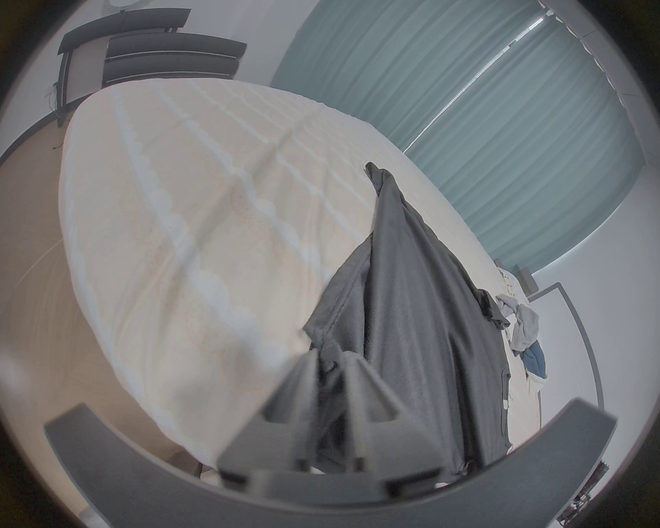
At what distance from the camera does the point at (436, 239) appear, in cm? I'd say 31.2 centimetres.
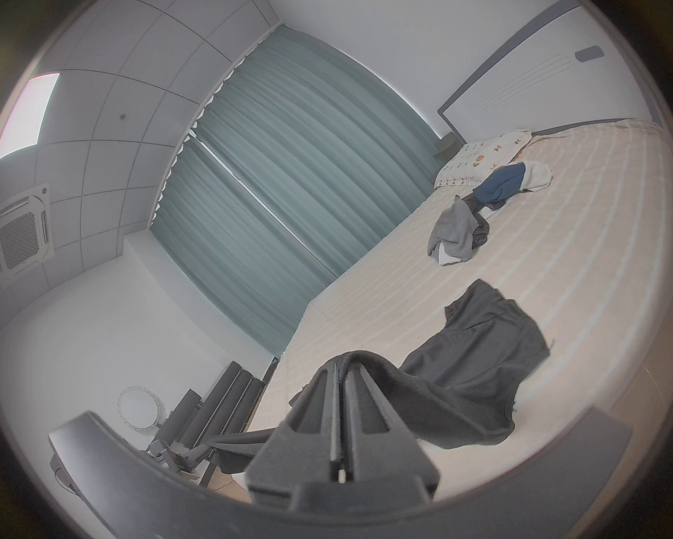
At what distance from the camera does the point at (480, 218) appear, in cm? I'd say 49.7 centimetres.
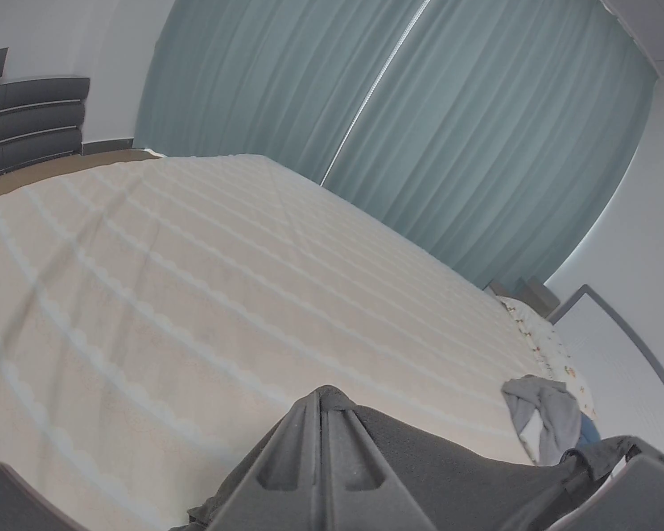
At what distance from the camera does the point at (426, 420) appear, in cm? I'd say 27.3 centimetres.
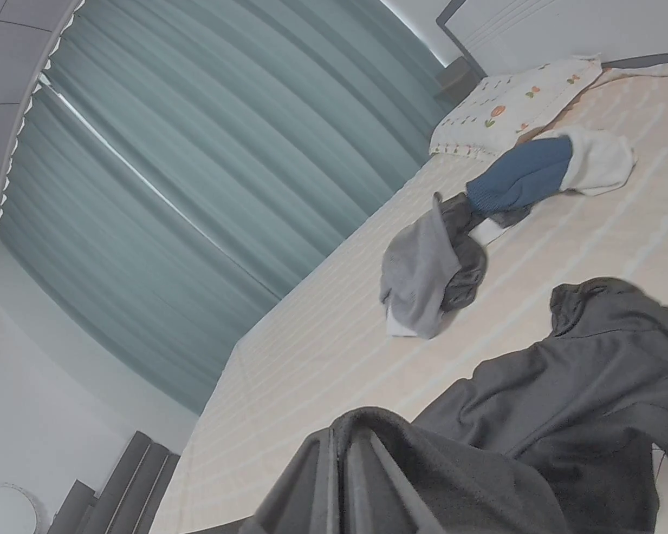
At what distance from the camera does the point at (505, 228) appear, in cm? I'd say 46.7 centimetres.
